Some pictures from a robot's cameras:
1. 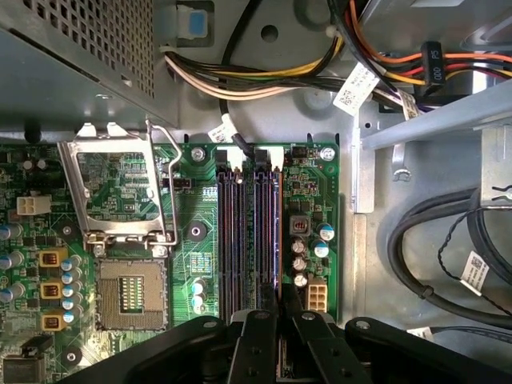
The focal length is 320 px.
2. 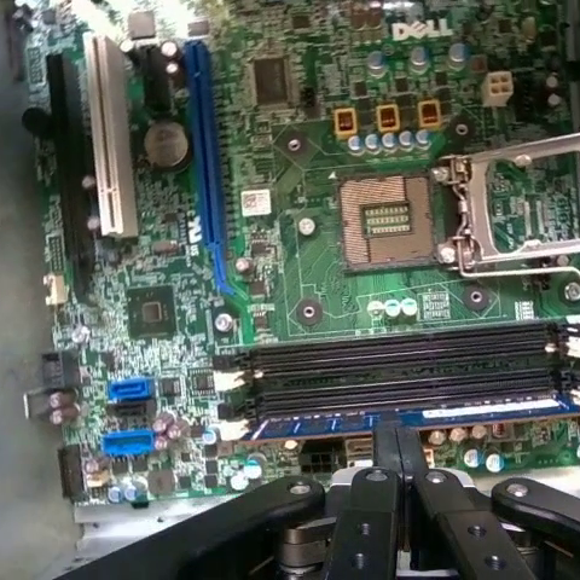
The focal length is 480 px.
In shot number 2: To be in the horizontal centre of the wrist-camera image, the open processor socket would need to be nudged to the left.
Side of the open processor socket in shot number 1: left.
